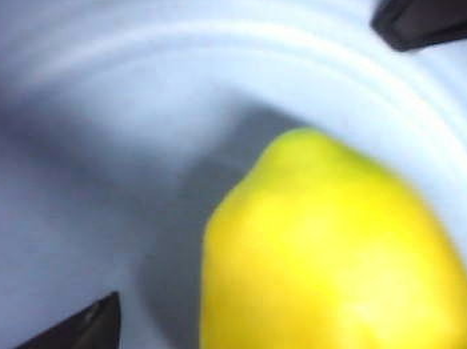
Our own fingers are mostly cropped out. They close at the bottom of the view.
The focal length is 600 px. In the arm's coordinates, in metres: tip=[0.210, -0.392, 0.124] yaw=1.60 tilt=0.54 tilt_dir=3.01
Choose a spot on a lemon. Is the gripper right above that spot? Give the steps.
Lemon: at (338, 336)
Going straight down, the gripper lands at: (299, 335)
Offset right in the image ~ 0.003 m
Offset up in the image ~ 0.001 m
Image right, in the arm's axes = (cos(yaw), sin(yaw)) = (cos(1.60), sin(1.60)) = (-0.029, 1.000)
Image up, in the arm's axes = (-sin(yaw), cos(yaw)) = (-1.000, -0.029)
Move = offset right * image right + offset up * image up = 0.003 * (-0.029, 1.000) + 0.001 * (-1.000, -0.029) = (-0.001, 0.003) m
New position = tip + move = (0.210, -0.392) + (-0.001, 0.003) = (0.209, -0.389) m
Distance to move = sqrt((-0.001)**2 + 0.003**2) = 0.003 m
Lined up (within 0.02 m)? 0.003 < 0.02, so yes
